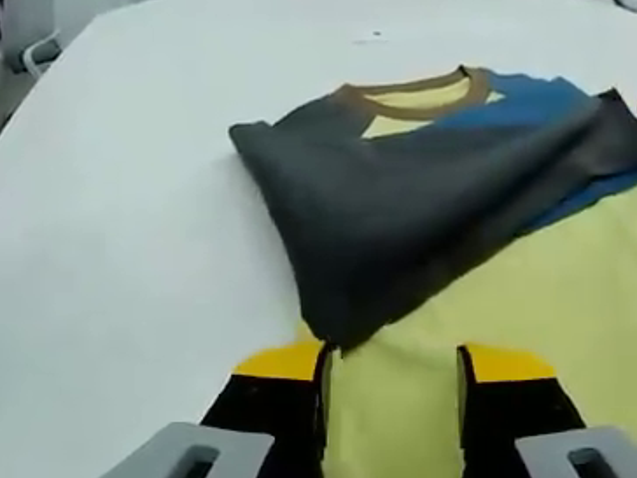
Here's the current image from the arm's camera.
Q1. How much distance separates the camera from the yellow template at (613, 344)? Report lengths in cm.
A1. 12.3

Q2. Determine whether the folded garment at (438, 184) is positioned farther from the camera than the brown collar at (420, 90). Write 1 for yes and 0 for no.
A2. 0

Q3. Taking depth into account, what's the distance between point (357, 284) and the brown collar at (420, 90)? Report lengths in cm.
A3. 20.8

Q4. Is point (567, 41) less than 24 cm away from where the picture was taken? Write 1 for yes and 0 for no.
A4. 0

Q5. Next: point (303, 205) or point (149, 179), which is closer to the camera?
A5. point (303, 205)

Q6. Point (226, 359) or point (480, 359): which one is farther away from the camera?
A6. point (226, 359)

Q7. How far is it from point (303, 205) over to the folded garment at (438, 184)? Report lengths in cm.
A7. 8.0

Q8. Can you tell how far point (469, 309) is from the camera? Report lengths in cm.
A8. 14.9

